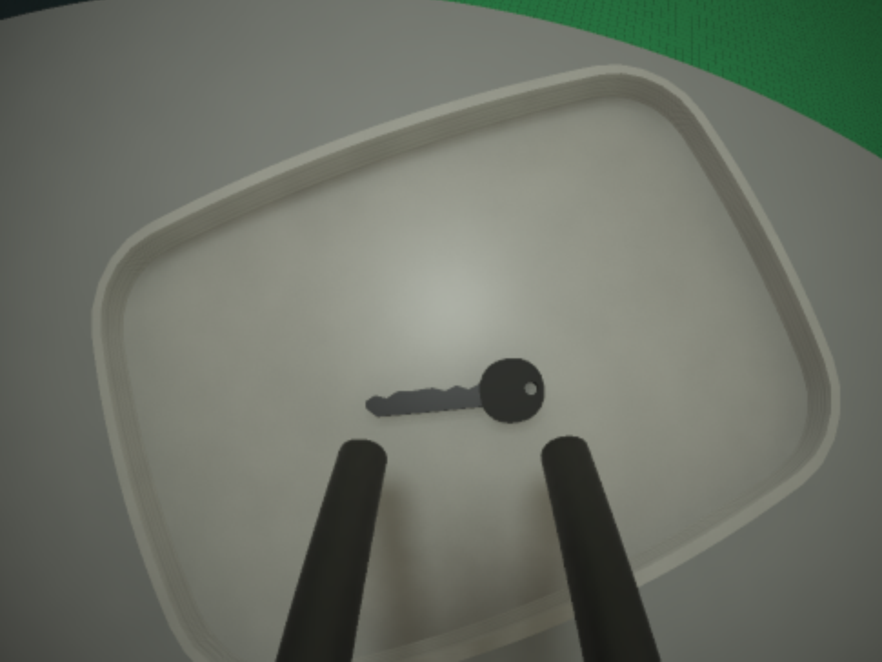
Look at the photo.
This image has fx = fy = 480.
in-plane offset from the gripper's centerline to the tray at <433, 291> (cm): left by 0.9, up by 1.9
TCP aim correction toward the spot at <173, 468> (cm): left by 9.8, down by 3.0
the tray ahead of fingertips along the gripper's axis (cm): 5.7
